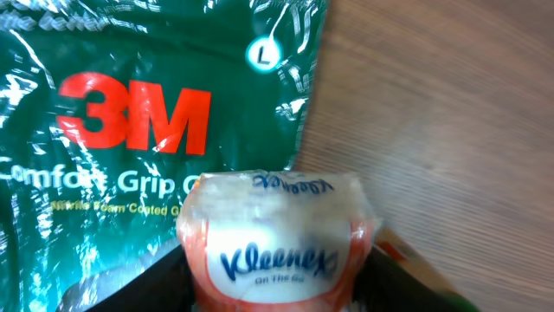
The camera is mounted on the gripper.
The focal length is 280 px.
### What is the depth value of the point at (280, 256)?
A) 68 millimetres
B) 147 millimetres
A)

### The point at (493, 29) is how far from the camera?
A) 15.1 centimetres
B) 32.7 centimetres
A)

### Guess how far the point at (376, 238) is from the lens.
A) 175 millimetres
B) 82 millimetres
A)

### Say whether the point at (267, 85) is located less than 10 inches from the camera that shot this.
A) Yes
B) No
A)

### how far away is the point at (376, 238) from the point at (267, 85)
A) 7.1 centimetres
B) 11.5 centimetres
B)

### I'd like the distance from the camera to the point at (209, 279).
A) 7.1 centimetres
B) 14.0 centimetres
A)

